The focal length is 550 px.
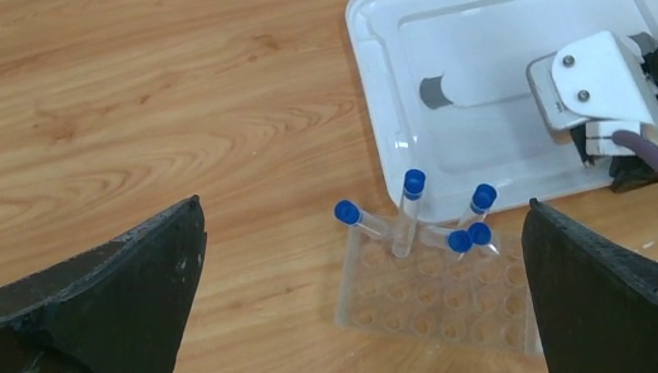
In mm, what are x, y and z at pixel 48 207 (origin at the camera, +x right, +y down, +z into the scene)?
(-216, 16, 440)

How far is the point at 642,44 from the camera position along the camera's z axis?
1.407 feet

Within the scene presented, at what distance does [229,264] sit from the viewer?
0.408m

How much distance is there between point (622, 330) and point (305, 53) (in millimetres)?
404

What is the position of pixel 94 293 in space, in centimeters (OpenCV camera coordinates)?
(-3.7, 1.7, 9.1)

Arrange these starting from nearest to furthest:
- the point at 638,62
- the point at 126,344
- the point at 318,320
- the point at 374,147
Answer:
the point at 126,344 < the point at 638,62 < the point at 318,320 < the point at 374,147

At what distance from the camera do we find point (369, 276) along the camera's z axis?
0.394 metres

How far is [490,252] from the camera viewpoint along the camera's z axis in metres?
0.389

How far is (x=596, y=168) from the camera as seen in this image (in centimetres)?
39.8

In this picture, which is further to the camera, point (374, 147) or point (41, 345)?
point (374, 147)

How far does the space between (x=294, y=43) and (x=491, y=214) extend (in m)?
0.219

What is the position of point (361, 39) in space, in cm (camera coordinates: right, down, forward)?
(2.8, -12.5, 45.6)

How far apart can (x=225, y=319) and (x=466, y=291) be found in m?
0.170

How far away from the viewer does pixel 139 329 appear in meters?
0.110

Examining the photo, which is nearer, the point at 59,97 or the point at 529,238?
the point at 529,238

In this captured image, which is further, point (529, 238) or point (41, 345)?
point (529, 238)

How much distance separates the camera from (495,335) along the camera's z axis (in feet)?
1.213

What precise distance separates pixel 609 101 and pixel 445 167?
17.8 cm

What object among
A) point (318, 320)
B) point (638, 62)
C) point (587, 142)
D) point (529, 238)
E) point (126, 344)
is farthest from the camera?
point (318, 320)

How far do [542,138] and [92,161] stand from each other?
1.171 ft

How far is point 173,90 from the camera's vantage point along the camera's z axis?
465 millimetres

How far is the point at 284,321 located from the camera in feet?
1.281

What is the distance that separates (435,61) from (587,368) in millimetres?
372
